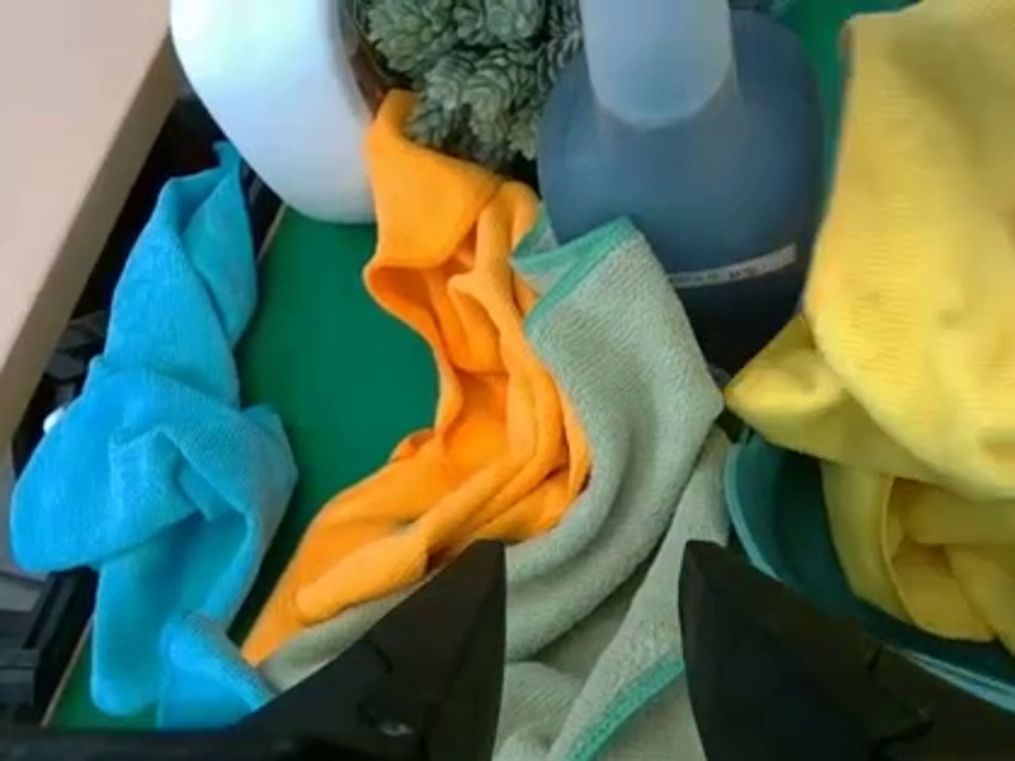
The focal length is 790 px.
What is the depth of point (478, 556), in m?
0.10
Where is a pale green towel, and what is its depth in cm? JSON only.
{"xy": [626, 485], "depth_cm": 24.5}
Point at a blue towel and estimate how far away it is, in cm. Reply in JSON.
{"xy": [153, 485], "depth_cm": 36.1}
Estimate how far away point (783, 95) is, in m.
0.23
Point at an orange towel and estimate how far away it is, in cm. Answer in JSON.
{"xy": [456, 398], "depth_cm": 35.8}
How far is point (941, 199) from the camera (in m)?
0.22
